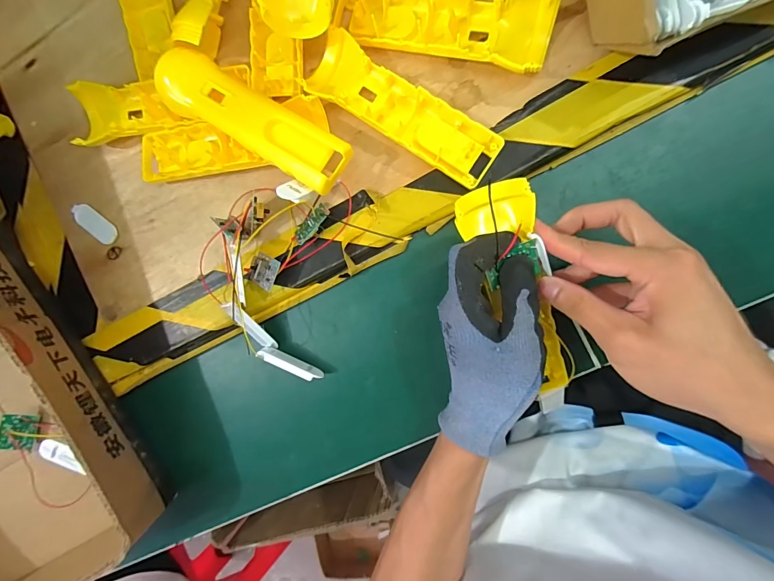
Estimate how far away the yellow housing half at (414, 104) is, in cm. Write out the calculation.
Edge pixels: (323, 52), (491, 164)
Actual span: about 15.7 cm
Apparent span = sqrt((491 - 323)^2 + (164 - 52)^2) = 202 px
Focal length: about 380 px
Depth = focal length * actual span / apparent span = 380 * 15.7 / 202 = 29.5 cm
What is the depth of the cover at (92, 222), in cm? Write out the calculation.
Edge pixels: (72, 206), (116, 241)
Actual span: about 5.2 cm
Apparent span = sqrt((116 - 72)^2 + (241 - 206)^2) = 56 px
Depth = focal length * actual span / apparent span = 380 * 5.2 / 56 = 35.3 cm
